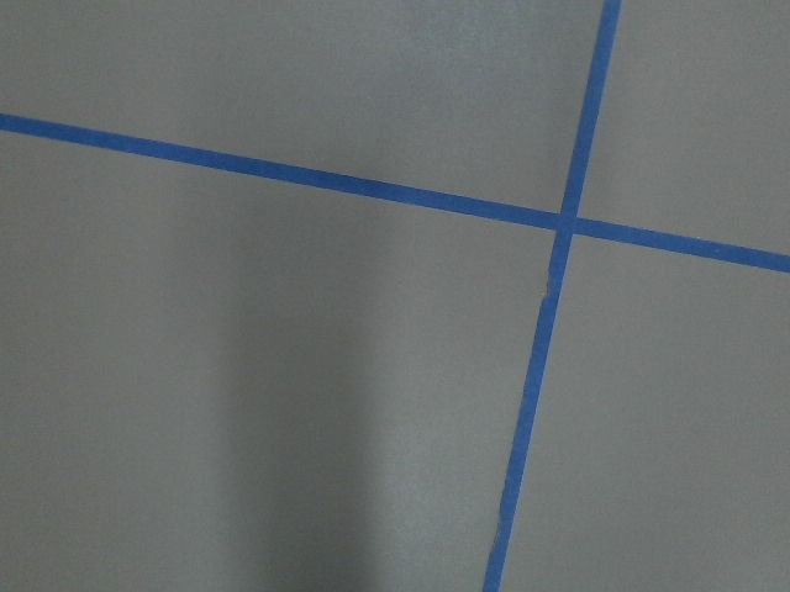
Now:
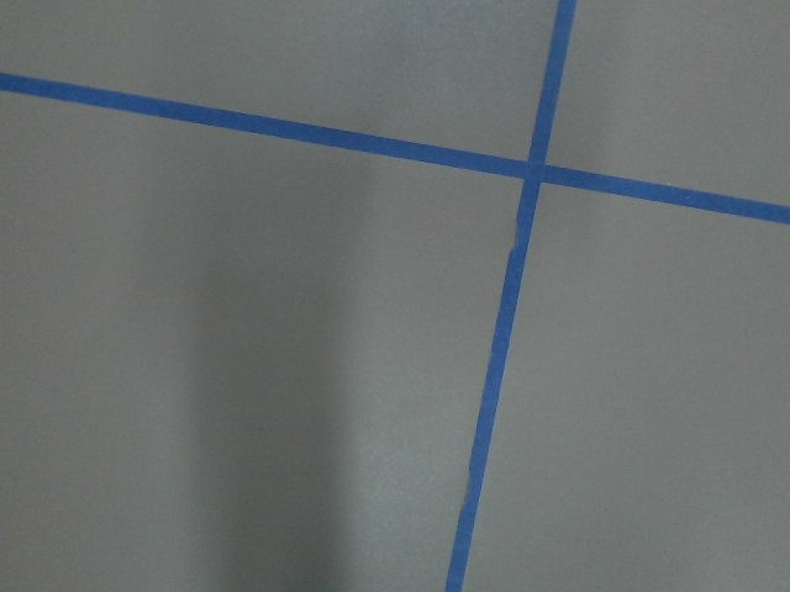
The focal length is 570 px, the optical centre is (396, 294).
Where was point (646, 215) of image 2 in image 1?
[675, 266]
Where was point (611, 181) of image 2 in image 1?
[641, 234]
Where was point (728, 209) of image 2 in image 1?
[757, 261]
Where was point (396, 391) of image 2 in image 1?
[429, 432]
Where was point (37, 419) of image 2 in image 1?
[85, 451]
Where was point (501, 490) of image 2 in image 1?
[530, 531]
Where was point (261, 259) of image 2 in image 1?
[301, 303]
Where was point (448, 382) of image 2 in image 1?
[480, 425]
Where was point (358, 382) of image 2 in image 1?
[392, 423]
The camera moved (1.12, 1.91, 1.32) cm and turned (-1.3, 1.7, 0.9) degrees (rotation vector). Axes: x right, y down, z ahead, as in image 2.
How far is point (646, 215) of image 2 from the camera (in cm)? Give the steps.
In image 1: (675, 266)
Lens distortion: small
With the camera's turn undone = (675, 266) rotated by (1.3, -1.7, -0.9) degrees = (654, 249)
Disparity in y = 249 - 215 = 34 px
Pixels from centre = 249 - 294 = -45 px
Depth = (focal length * move down - pixels from centre * move ahead) / disparity = (570 * 1.91 - (-45) * 1.32) / 34 = (1088.7 - (-59.4)) / 34 = 1148.1 / 34 = 33.8 cm
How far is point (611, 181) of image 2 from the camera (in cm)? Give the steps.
In image 1: (641, 234)
Lens distortion: small
With the camera's turn undone = (641, 234) rotated by (1.3, -1.7, -0.9) degrees = (621, 218)
Disparity in y = 218 - 181 = 37 px
Pixels from centre = 218 - 294 = -76 px
Depth = (focal length * move down - pixels from centre * move ahead) / disparity = (570 * 1.91 - (-76) * 1.32) / 37 = (1088.7 - (-100.32)) / 37 = 1189.02 / 37 = 32.1 cm
